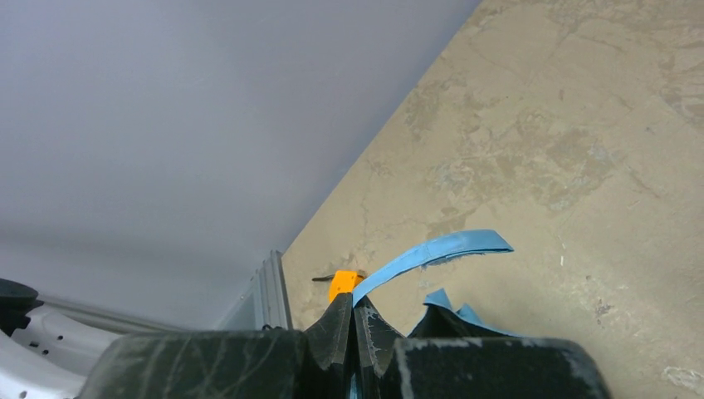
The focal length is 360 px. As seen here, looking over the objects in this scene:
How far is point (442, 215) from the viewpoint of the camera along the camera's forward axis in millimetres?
463

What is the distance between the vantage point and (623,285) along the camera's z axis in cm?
28.2

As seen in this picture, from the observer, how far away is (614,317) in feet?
0.912

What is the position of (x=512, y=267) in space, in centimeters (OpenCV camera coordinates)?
(15.5, 6.3, 36.1)

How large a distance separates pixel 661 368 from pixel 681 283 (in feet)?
0.205

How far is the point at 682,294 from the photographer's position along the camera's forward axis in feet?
0.832

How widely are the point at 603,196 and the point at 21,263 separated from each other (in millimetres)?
907

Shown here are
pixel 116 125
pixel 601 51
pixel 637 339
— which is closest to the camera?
pixel 637 339

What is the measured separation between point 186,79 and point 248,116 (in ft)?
0.363

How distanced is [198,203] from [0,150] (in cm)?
29.3

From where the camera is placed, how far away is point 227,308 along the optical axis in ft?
2.774

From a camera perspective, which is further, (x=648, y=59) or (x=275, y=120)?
(x=275, y=120)

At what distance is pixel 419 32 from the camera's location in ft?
2.056

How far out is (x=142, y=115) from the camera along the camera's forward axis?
578 mm

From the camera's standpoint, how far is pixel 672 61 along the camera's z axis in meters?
0.327

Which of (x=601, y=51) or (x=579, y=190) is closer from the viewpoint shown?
(x=579, y=190)

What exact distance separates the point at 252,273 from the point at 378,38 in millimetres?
553

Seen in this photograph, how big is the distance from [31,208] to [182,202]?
0.235 meters

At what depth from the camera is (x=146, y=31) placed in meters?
0.519

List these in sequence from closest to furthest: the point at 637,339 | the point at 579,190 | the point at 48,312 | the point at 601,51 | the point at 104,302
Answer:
the point at 637,339 → the point at 579,190 → the point at 601,51 → the point at 48,312 → the point at 104,302

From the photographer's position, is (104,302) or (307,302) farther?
(104,302)

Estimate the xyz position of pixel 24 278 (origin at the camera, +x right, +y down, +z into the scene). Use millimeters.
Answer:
(-626, 140, 668)

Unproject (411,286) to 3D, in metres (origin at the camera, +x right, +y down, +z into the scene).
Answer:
(0.067, 0.103, 0.452)
